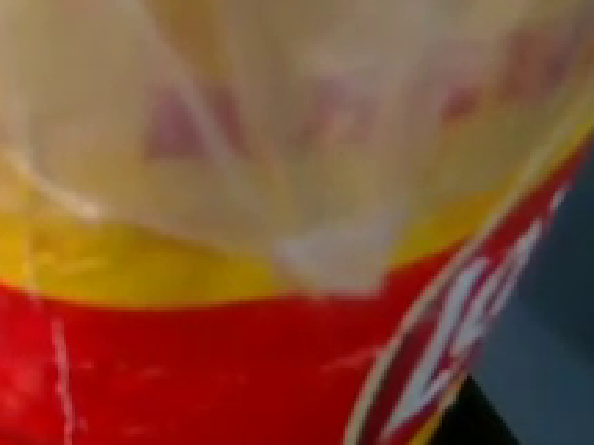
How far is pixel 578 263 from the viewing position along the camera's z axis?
335 millimetres

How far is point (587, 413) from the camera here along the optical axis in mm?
304

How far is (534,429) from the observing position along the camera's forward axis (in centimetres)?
29.7

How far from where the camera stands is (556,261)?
33.5 centimetres
